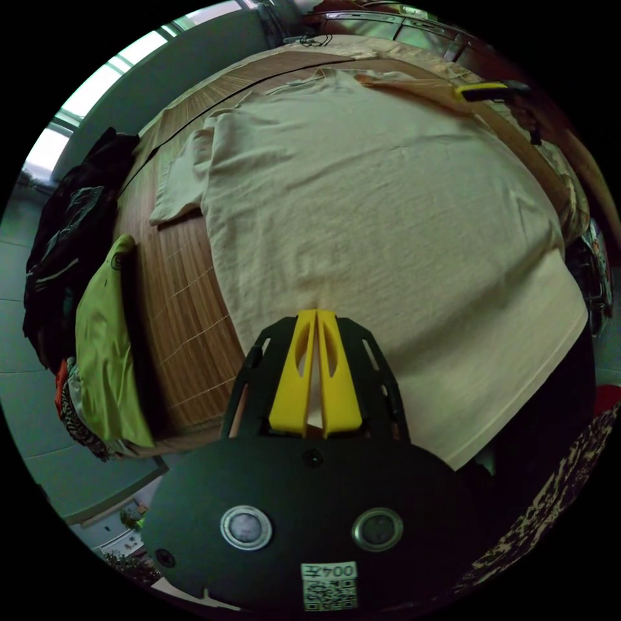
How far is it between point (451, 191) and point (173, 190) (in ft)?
2.877

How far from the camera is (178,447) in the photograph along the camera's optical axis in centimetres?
40.9

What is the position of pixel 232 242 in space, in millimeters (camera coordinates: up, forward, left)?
(176, 387, 194)

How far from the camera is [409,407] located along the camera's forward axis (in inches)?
12.99

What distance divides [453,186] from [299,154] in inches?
16.02

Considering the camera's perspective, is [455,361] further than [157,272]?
No

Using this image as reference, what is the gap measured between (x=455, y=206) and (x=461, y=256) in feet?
0.430

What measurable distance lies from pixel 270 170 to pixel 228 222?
182 mm

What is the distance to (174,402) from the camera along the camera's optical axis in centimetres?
40.6

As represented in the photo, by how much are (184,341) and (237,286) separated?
21.8cm

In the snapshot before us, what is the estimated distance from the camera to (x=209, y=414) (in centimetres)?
38.6

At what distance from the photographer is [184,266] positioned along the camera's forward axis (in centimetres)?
42.2

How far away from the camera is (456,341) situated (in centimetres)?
31.5

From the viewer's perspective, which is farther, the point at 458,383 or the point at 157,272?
the point at 157,272

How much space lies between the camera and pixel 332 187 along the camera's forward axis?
0.355 meters

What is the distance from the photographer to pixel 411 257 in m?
0.325

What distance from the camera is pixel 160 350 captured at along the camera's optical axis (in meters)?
0.420

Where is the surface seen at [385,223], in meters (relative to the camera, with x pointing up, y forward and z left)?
(0.196, 0.335, -0.151)

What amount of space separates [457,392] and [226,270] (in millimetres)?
601

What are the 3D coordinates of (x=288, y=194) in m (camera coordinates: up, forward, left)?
(0.290, 0.371, 0.059)
